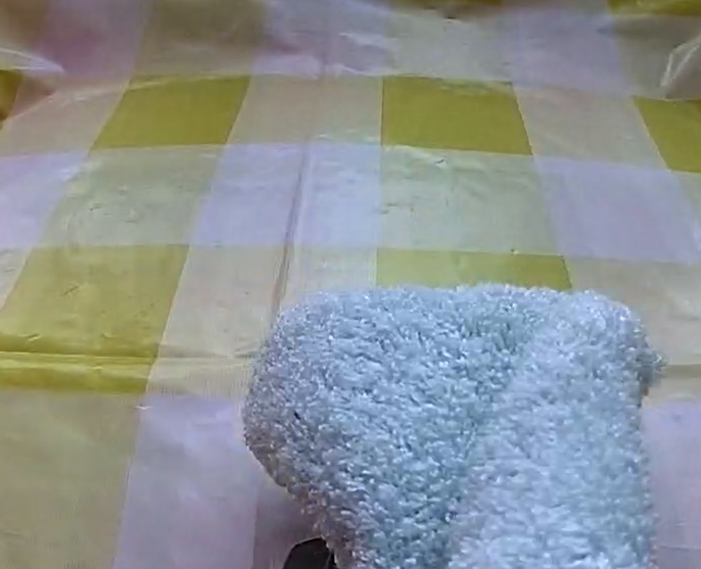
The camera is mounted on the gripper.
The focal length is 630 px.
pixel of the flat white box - no flat white box in this image
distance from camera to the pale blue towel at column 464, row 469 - 0.080 m
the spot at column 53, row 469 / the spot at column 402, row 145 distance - 0.158 m
